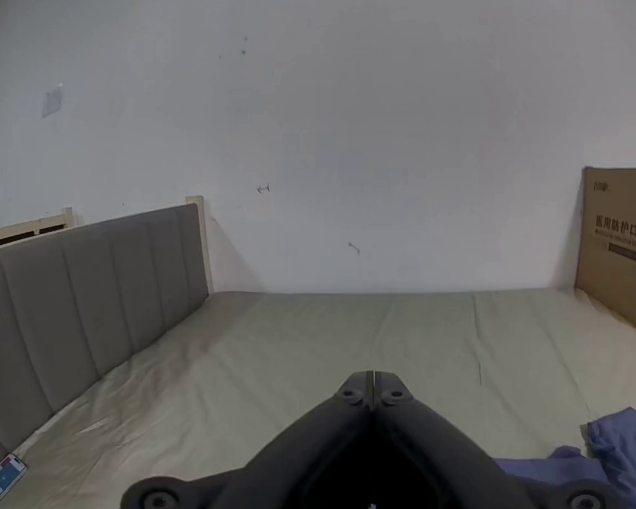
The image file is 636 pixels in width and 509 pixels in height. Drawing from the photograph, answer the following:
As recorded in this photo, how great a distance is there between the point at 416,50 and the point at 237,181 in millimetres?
822

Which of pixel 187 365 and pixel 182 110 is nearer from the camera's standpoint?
pixel 187 365

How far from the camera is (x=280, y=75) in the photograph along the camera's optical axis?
1.028 meters

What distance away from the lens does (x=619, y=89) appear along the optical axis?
0.740m

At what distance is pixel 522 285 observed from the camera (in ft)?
3.407

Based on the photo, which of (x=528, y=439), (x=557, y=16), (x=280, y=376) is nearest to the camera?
(x=528, y=439)

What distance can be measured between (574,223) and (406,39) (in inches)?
38.28

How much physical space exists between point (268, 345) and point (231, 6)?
127.3cm

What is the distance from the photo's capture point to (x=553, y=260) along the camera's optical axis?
0.990 meters

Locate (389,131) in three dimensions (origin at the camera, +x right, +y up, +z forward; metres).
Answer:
(0.240, 0.430, 1.006)

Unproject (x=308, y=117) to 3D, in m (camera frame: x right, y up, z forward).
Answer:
(-0.044, 0.486, 1.047)

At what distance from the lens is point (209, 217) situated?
120.4 centimetres

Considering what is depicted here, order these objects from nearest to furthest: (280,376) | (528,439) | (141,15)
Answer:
(528,439), (280,376), (141,15)

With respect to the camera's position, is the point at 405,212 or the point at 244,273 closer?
the point at 405,212

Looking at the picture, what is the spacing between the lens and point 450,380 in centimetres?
57.7

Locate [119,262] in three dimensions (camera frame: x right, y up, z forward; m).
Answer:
(-0.533, -0.027, 0.736)

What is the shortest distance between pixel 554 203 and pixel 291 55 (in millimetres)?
1152

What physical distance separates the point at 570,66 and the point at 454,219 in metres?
0.822

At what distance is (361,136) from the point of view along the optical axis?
1.029m

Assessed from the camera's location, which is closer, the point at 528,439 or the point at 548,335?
the point at 528,439

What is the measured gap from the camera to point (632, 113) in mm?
750

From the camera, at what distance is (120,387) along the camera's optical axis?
0.601 metres

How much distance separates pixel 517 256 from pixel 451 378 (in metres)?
0.697
